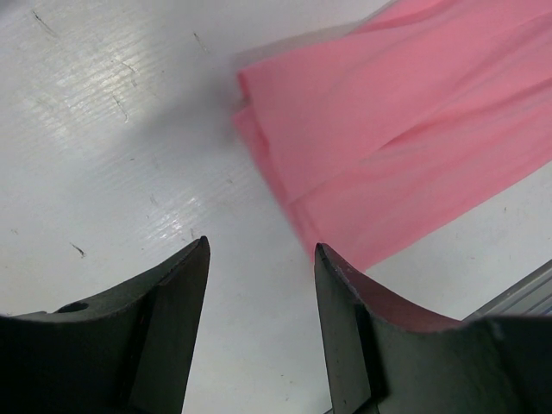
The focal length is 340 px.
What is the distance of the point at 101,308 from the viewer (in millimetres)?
74

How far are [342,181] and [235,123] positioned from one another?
0.321ft

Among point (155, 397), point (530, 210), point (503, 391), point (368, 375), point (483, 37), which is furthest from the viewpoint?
point (530, 210)

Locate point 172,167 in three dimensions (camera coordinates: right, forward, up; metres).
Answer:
(-0.071, 0.236, 0.029)

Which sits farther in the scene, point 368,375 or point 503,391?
point 368,375

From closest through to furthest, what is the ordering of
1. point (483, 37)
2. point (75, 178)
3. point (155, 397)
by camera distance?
point (155, 397) → point (75, 178) → point (483, 37)

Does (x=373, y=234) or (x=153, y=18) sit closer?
(x=153, y=18)

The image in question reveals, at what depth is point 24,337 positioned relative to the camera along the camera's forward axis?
45 mm

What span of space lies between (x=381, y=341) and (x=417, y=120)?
0.826 feet

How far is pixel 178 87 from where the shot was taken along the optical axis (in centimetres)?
21.8

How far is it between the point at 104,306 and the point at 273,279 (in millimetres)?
226

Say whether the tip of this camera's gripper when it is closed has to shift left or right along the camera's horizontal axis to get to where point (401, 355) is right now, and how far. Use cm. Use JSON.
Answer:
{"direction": "right", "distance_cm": 2.5}

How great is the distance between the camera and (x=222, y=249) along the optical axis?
0.887ft

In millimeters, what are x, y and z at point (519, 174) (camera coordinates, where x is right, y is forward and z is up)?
(236, 322, 33)

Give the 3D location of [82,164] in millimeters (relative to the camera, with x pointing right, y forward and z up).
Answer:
(-126, 219, 29)

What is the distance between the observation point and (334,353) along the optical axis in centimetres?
10.4

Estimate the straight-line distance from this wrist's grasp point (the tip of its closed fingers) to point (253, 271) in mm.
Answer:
141

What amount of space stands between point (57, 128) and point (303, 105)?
16.1cm

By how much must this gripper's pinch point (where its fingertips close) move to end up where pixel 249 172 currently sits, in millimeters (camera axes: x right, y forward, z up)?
(-13, 103, 45)

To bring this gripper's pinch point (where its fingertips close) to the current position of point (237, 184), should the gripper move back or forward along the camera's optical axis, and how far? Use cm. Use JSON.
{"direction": "forward", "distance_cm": 10.4}

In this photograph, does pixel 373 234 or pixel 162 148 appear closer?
pixel 162 148

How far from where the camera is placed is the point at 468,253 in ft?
1.147

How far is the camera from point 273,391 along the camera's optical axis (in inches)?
13.64

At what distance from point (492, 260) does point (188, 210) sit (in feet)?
1.069

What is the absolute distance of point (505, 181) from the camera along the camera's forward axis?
12.61 inches

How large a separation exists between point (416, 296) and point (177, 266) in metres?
0.310

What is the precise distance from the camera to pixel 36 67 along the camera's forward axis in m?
0.194
